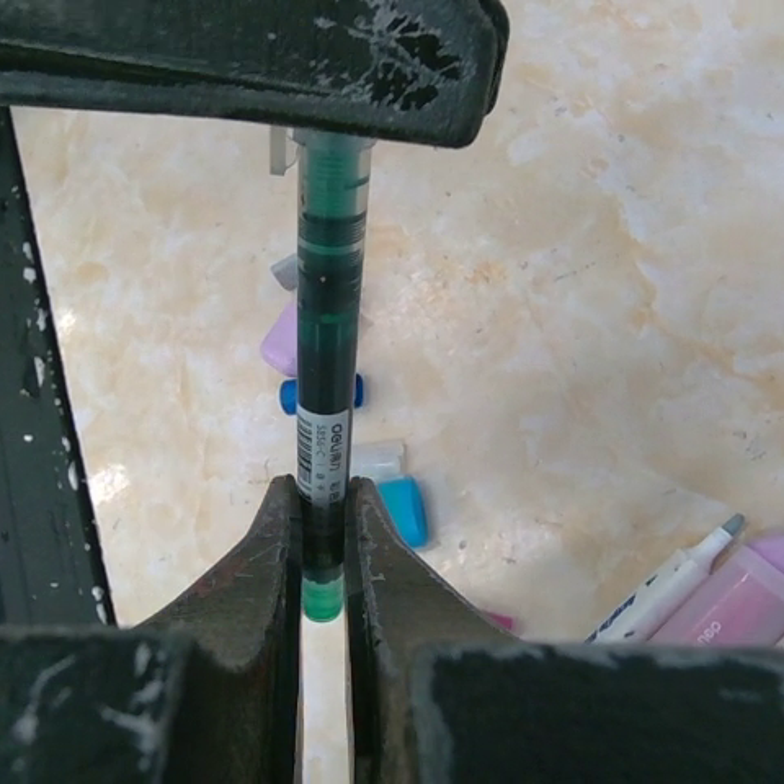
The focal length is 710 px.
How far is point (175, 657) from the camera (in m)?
0.03
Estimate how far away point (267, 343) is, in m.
0.29
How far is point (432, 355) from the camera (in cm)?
27.9
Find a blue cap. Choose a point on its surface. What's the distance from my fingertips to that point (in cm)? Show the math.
Where the fingertips would meet: at (331, 494), depth ≈ 14.9 cm
Blue cap: at (414, 513), depth ≈ 25.5 cm
Ahead = object depth − fingertip depth = 25.5 − 14.9 = 10.6 cm
Right of the fingertips ≈ 2.7 cm
Down from the fingertips ≈ 2.1 cm
Straight-line distance = √(ahead² + right² + down²) = √(10.6² + 2.7² + 2.1²) = 11.1 cm
